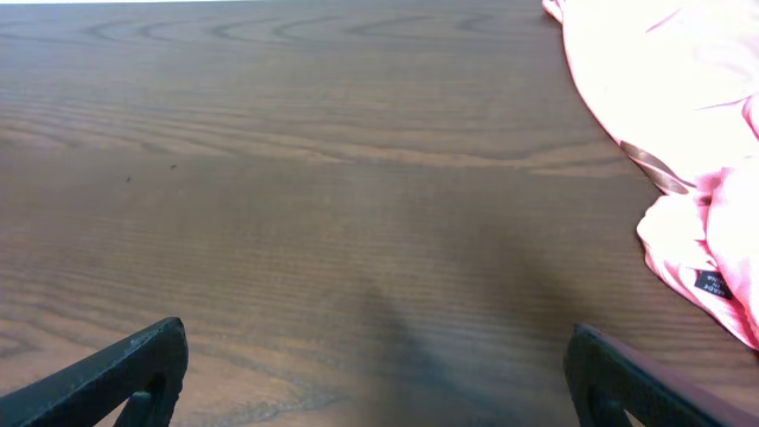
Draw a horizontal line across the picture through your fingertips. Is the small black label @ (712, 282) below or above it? Above.
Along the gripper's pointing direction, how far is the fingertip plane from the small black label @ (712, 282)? 108 mm.
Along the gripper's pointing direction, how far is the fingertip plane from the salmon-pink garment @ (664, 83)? 293 mm.
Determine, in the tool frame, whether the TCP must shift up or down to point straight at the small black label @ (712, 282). Down.
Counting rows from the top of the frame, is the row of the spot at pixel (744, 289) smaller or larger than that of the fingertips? Smaller.
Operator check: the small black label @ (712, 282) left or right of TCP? Right.
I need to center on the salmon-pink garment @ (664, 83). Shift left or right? Right.
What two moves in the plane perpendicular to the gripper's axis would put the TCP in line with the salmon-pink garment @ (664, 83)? 260 mm right, 34 mm up.
